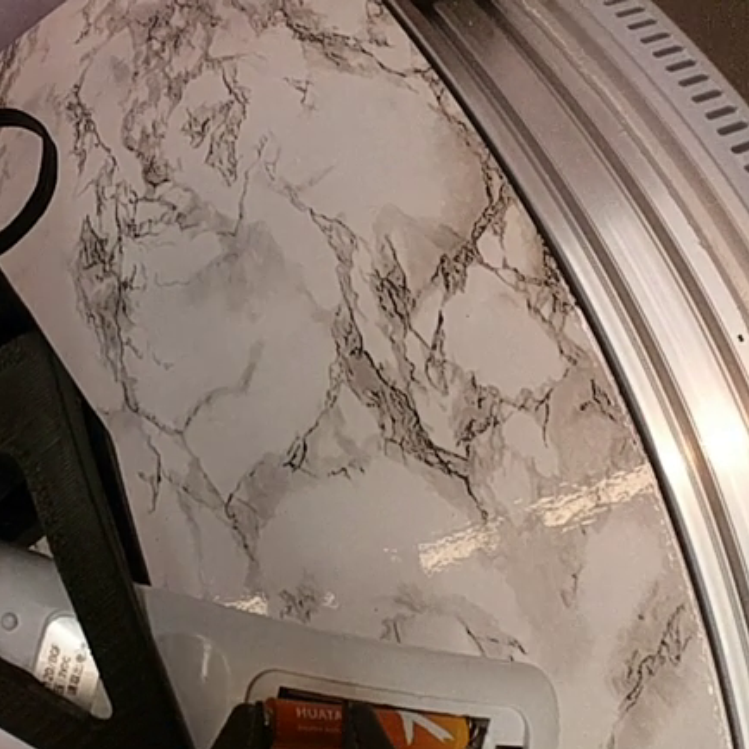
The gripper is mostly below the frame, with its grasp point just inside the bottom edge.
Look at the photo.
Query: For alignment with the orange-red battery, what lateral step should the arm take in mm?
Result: 1 mm right
